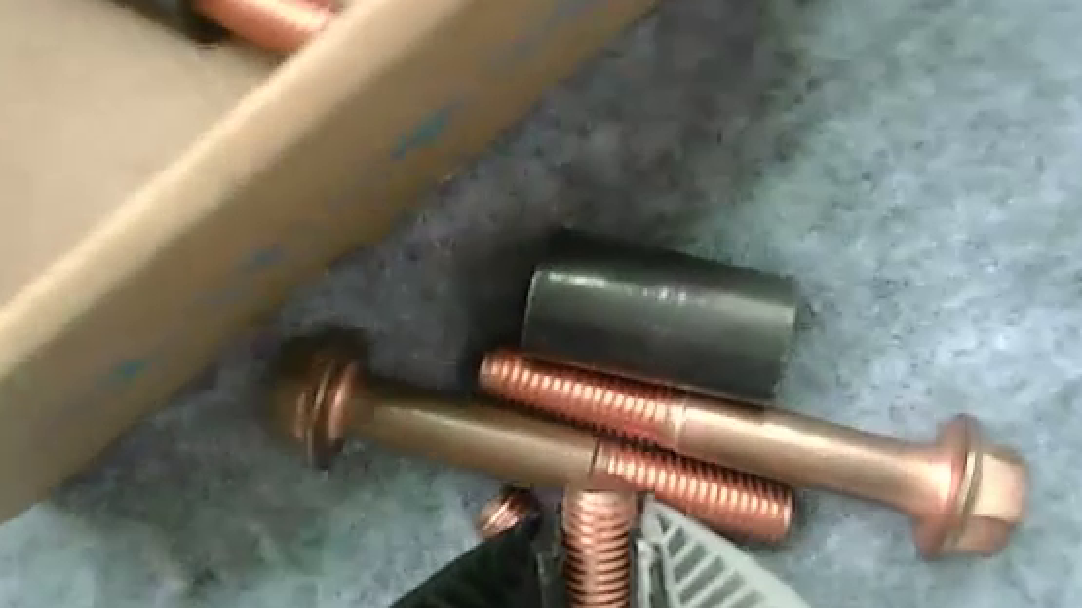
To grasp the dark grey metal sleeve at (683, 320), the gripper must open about 0.7 in.
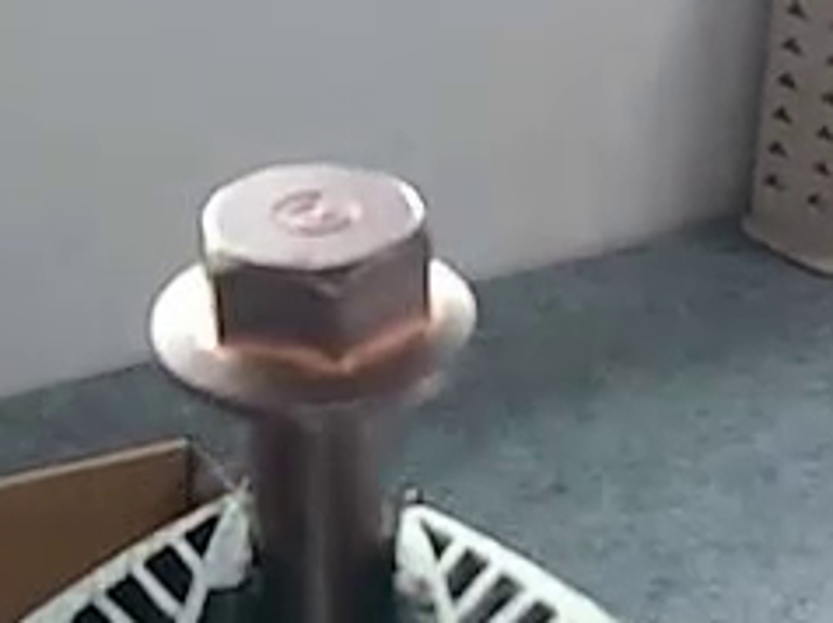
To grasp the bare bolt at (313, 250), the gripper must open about 0.6 in.
